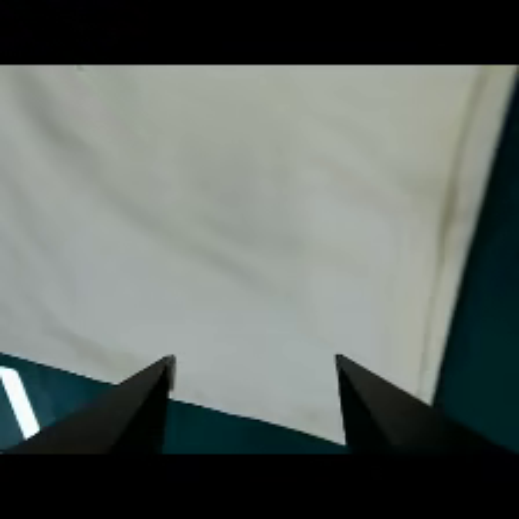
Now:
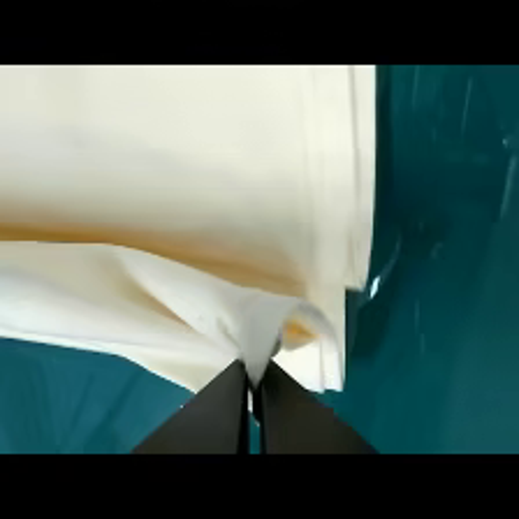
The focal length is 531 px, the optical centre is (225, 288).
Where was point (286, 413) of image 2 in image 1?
on the gripper
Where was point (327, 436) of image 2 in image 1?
on the gripper
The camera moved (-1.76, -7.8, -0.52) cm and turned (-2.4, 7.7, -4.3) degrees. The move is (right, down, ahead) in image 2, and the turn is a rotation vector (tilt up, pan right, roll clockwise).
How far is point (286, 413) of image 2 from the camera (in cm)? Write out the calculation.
Match in image 1: it moves with the camera, so can't triangulate
Depth ≈ 12.2 cm
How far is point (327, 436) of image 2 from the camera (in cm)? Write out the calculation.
Match in image 1: it moves with the camera, so can't triangulate
Depth ≈ 11.0 cm
